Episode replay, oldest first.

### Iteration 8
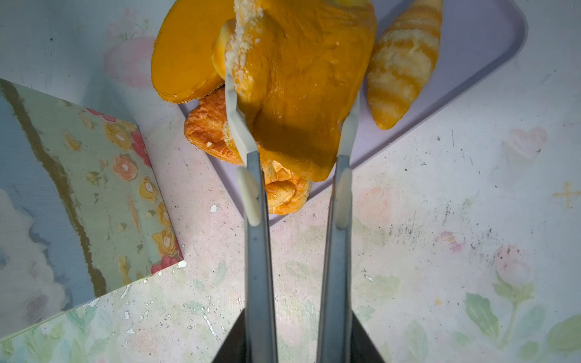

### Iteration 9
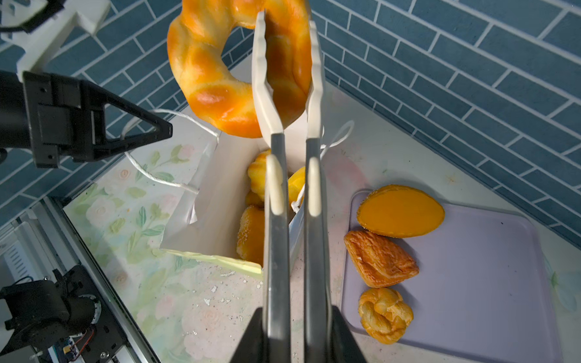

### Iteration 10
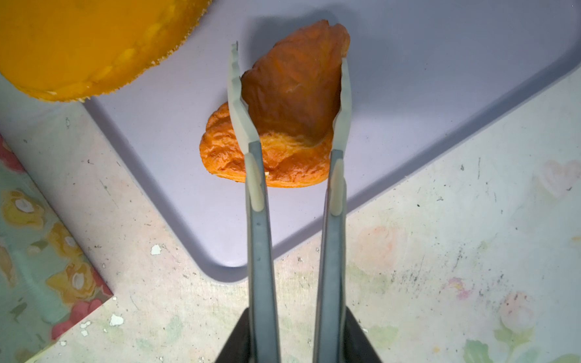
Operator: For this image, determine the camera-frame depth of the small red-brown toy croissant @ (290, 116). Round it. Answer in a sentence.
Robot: Looking through the camera, the small red-brown toy croissant @ (290, 116) is about 15 centimeters away.
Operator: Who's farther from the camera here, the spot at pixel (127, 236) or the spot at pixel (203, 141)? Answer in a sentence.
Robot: Between the spot at pixel (203, 141) and the spot at pixel (127, 236), the one that lies farther from the camera is the spot at pixel (127, 236).
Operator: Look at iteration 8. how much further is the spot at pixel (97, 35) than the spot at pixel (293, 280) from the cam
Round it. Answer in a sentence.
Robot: Seen from the camera, the spot at pixel (97, 35) lies further off than the spot at pixel (293, 280) by about 7 centimeters.
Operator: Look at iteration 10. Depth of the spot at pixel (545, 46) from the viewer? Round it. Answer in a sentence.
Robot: In camera coordinates, the spot at pixel (545, 46) has a depth of 18 centimeters.
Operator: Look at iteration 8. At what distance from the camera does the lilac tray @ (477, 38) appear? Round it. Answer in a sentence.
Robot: The depth at the lilac tray @ (477, 38) is 26 centimeters.
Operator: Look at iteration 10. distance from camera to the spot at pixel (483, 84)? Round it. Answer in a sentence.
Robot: The camera sees the spot at pixel (483, 84) at a depth of 19 centimeters.
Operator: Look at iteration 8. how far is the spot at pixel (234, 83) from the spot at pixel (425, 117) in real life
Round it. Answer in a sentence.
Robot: As the crow flies, the spot at pixel (425, 117) to the spot at pixel (234, 83) is 24 centimeters.
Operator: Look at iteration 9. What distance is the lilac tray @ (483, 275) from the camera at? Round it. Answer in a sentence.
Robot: Looking through the camera, the lilac tray @ (483, 275) is about 43 centimeters away.
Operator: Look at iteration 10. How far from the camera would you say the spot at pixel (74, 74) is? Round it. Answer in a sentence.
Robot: The spot at pixel (74, 74) is at a depth of 14 centimeters.
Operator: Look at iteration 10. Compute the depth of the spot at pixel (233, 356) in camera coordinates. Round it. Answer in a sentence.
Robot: Relative to the camera, the spot at pixel (233, 356) sits at a depth of 7 centimeters.
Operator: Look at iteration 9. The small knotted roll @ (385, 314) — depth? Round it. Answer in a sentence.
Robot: The distance between the lens and the small knotted roll @ (385, 314) is 38 centimeters.
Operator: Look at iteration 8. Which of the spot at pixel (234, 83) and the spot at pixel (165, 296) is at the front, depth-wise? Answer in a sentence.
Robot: Comparing the spot at pixel (234, 83) and the spot at pixel (165, 296), the smaller distance from the camera belongs to the spot at pixel (234, 83).
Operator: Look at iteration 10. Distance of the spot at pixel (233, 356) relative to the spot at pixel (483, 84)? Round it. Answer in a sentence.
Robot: Measured point to point, the spot at pixel (483, 84) and the spot at pixel (233, 356) are 25 centimeters apart.
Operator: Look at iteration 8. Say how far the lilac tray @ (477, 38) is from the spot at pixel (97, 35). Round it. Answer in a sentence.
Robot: The estimated distance from the spot at pixel (97, 35) to the lilac tray @ (477, 38) is 53 centimeters.
